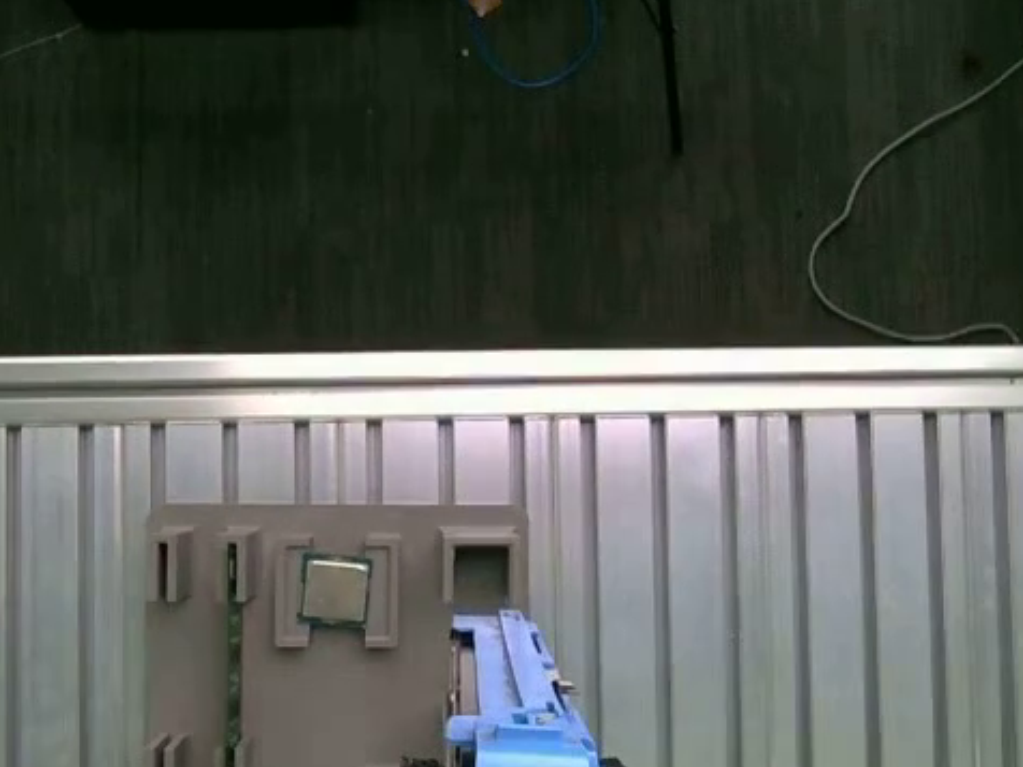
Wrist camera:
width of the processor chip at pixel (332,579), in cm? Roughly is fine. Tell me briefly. Roughly 3 cm.
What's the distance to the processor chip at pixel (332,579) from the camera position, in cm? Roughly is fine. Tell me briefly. 45 cm or so.
